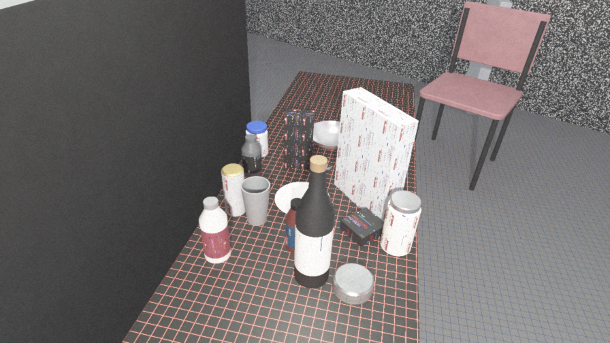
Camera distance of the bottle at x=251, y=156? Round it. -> It's 109 centimetres away.
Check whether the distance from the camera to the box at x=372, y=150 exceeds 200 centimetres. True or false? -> False
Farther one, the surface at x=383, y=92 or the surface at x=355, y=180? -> The surface at x=383, y=92 is more distant.
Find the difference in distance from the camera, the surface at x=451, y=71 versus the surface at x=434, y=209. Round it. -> Close to 30 centimetres.
